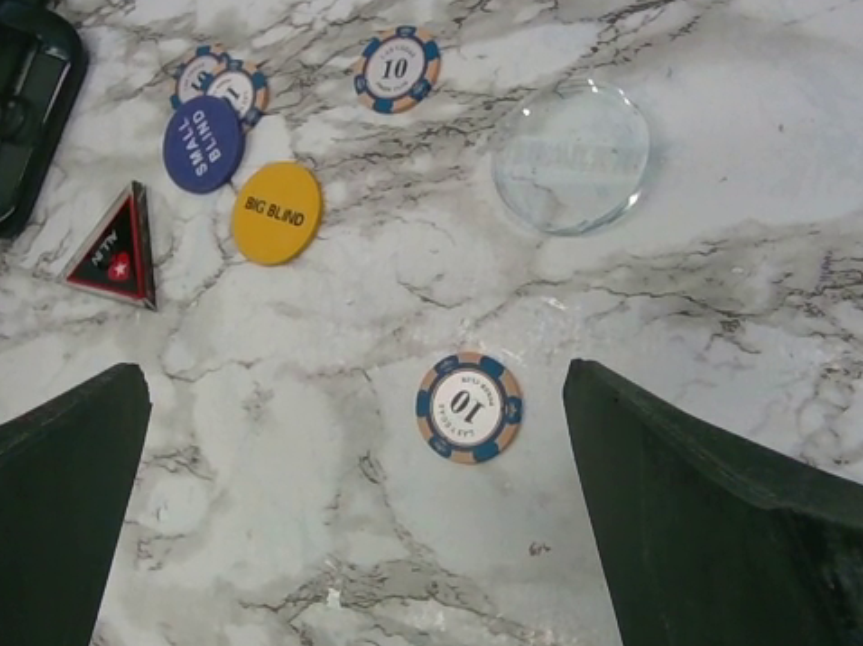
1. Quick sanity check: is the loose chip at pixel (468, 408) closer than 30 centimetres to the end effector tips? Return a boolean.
True
